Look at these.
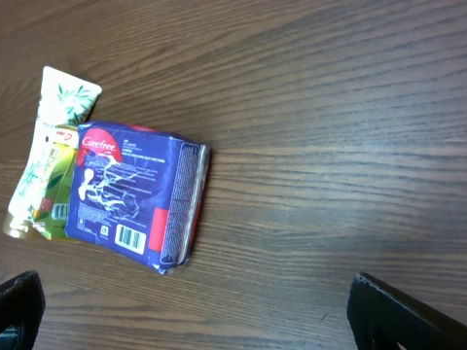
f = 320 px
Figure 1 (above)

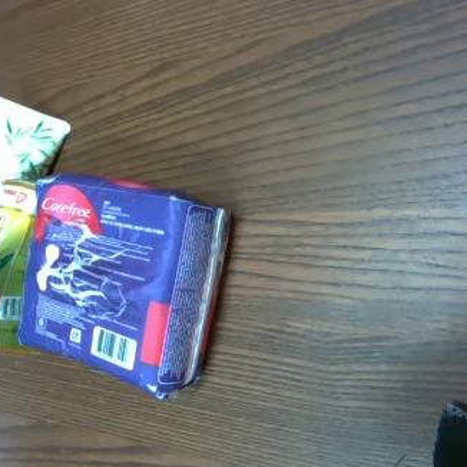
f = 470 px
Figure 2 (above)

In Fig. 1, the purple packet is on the left.
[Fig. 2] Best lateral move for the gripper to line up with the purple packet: left.
